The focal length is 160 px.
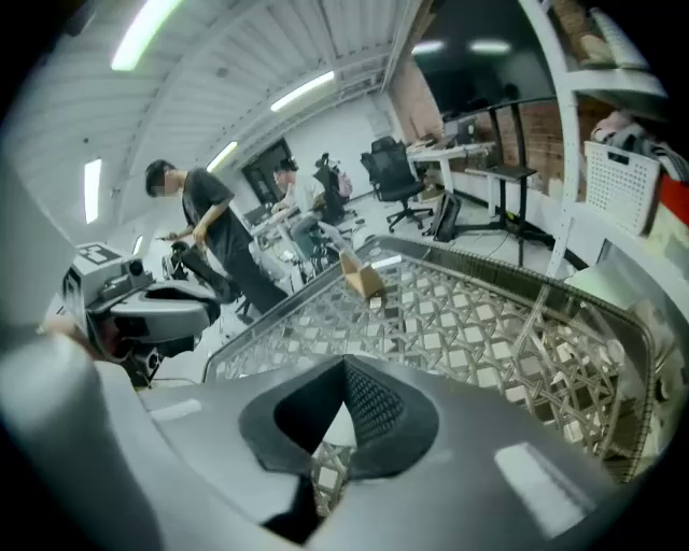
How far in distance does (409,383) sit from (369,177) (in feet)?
13.939

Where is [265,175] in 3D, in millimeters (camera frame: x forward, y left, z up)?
(4078, 2339, 2929)

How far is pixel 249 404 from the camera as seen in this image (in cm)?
5.0

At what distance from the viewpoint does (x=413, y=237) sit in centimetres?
167.4

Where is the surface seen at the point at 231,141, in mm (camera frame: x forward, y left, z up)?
(2407, 2357, 2800)

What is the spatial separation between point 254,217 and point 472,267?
254.7 cm

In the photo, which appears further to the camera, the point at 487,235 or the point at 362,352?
the point at 487,235

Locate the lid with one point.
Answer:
(341, 431)

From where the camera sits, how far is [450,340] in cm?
18.5

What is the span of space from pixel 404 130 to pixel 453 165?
2.306 m

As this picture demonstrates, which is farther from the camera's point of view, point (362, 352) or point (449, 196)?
point (449, 196)

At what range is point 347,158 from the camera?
375.5 cm

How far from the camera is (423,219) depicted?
189.6 cm

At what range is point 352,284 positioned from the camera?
13.56 inches

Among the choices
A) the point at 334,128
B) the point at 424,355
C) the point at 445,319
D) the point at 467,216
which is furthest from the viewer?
the point at 334,128

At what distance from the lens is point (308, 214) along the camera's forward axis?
6.136ft

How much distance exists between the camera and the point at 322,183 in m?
1.840

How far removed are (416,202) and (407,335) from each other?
277.8 centimetres
